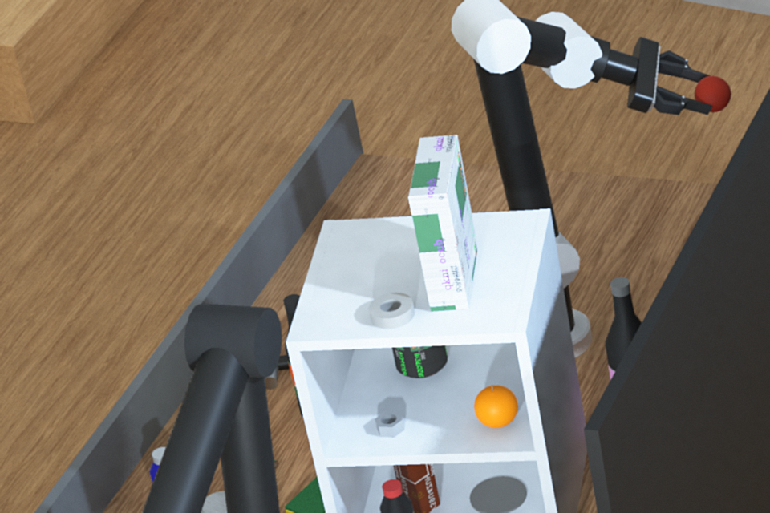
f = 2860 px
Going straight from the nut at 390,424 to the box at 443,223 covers 0.38 m.
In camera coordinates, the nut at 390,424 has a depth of 4.35 m.
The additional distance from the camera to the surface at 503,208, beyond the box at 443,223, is 1.13 m.
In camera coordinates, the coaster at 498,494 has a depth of 4.55 m.
